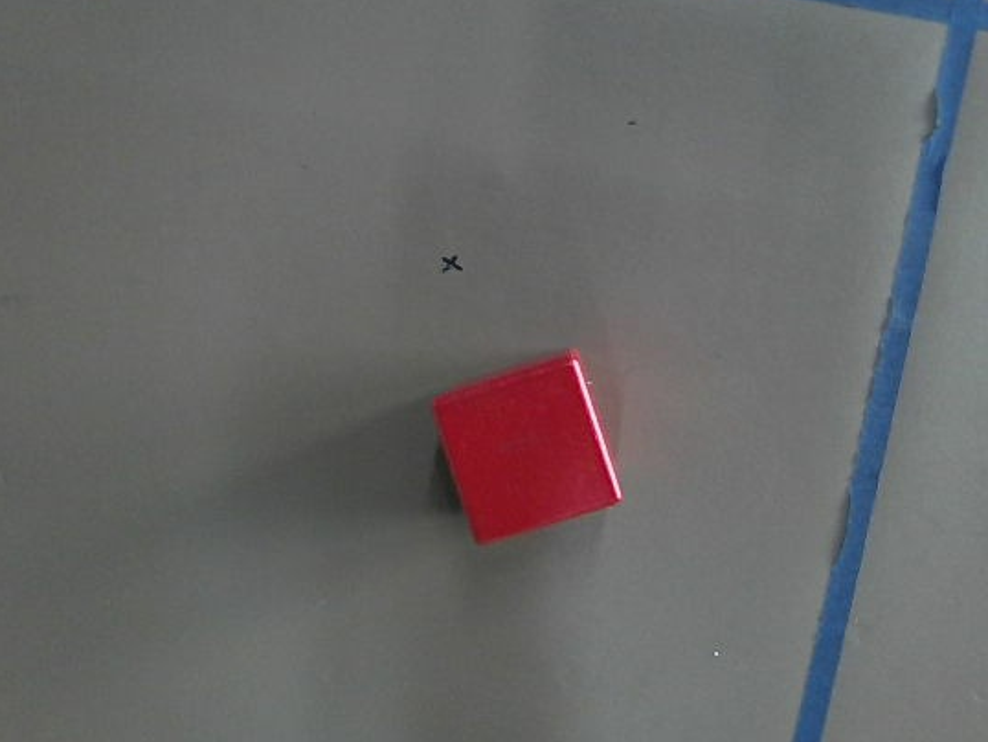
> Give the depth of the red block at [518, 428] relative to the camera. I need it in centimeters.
About 26.9 centimeters
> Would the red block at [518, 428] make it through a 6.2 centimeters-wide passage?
Yep
